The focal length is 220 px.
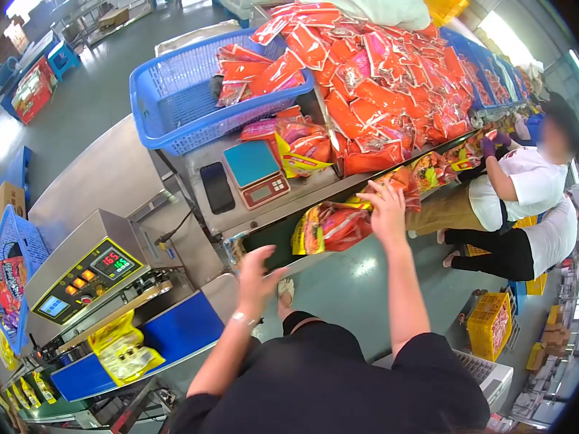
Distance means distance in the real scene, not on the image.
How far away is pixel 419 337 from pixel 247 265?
0.358 m

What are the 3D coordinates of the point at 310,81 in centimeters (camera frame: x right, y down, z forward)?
(7.2, -43.8, 62.6)

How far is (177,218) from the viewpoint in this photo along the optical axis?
743 mm

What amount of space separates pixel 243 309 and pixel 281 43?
2.887ft

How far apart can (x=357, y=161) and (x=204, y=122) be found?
20.11 inches

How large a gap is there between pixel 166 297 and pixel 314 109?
2.768 feet

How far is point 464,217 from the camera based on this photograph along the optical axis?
2.826ft

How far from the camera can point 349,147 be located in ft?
2.547

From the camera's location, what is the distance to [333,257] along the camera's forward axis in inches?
53.29

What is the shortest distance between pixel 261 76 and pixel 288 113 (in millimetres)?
171

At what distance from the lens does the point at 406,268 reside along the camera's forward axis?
38.4 centimetres

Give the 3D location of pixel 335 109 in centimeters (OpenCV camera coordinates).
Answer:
(16.1, -37.0, 69.0)

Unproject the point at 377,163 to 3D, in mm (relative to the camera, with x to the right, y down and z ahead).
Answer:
(311, -189, 727)

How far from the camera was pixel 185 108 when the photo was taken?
2.391 feet

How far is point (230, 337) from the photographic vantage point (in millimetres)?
375

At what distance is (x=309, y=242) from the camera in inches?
22.09

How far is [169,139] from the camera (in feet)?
1.736

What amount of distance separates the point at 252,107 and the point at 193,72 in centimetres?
37.8
